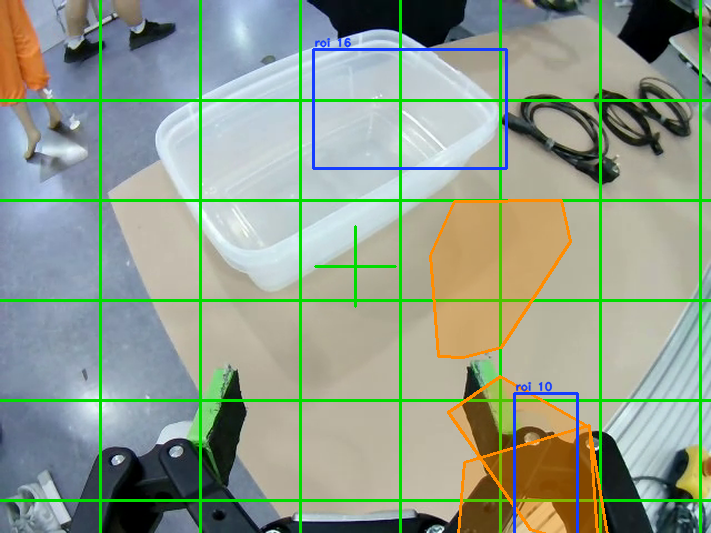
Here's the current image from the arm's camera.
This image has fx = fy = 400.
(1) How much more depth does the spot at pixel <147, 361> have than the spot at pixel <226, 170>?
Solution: 79.0cm more distance.
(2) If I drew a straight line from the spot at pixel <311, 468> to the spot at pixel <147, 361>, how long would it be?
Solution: Somewhere around 111.9cm.
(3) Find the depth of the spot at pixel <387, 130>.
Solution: The spot at pixel <387, 130> sits about 51.2cm away.
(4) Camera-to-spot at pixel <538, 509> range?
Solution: Roughly 46.3cm.
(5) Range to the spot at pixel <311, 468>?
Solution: 34.6cm.
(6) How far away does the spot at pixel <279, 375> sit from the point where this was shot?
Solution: It's about 38.1cm away.
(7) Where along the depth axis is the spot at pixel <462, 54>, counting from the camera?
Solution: I'd say 62.4cm.
